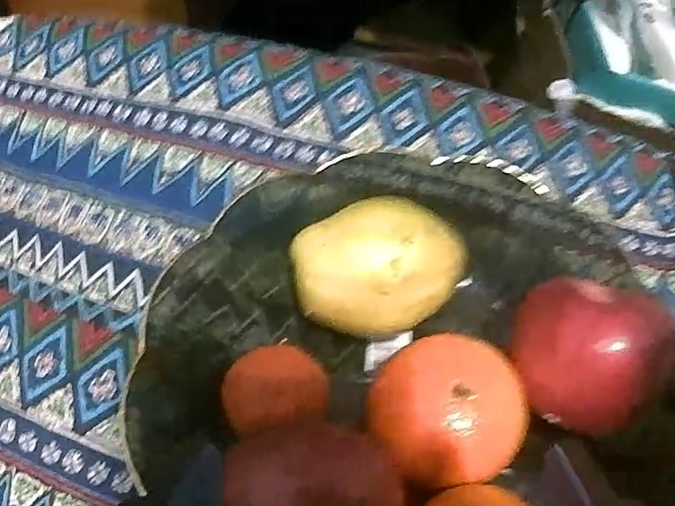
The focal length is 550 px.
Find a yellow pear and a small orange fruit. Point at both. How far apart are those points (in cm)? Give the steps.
Yellow pear: at (378, 262), depth ≈ 22.9 cm
Small orange fruit: at (274, 388), depth ≈ 21.5 cm
Difference in the image plane ≈ 6.5 cm
Depth difference = 22.9 - 21.5 = 1.4 cm
Distance = √(difference in the image plane² + depth difference²) = √(6.5² + 1.4²) = 6.6 cm
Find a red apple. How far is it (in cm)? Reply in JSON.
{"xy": [594, 355], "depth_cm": 20.6}
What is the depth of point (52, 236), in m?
0.276
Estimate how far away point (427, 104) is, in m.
0.329
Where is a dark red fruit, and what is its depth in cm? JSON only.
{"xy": [306, 503], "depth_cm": 16.9}
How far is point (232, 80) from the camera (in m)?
0.323
